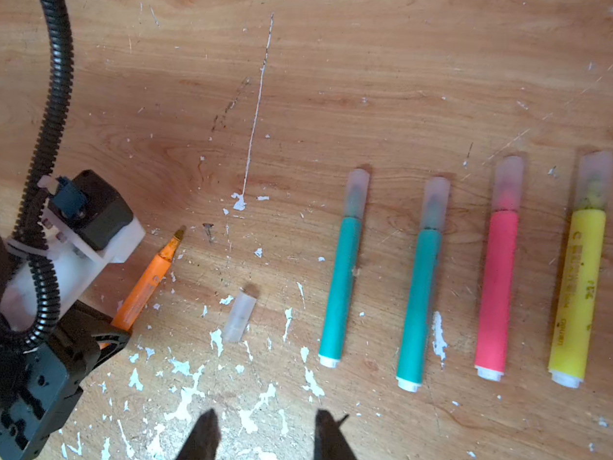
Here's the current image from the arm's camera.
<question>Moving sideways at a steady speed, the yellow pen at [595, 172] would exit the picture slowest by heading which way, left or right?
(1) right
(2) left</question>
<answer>2</answer>
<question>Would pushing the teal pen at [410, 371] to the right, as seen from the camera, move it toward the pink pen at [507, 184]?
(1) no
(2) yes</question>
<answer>2</answer>
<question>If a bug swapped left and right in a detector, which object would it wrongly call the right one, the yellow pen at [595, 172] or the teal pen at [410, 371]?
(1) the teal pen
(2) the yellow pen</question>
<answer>1</answer>
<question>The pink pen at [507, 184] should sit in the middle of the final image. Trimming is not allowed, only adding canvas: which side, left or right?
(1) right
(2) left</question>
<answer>1</answer>
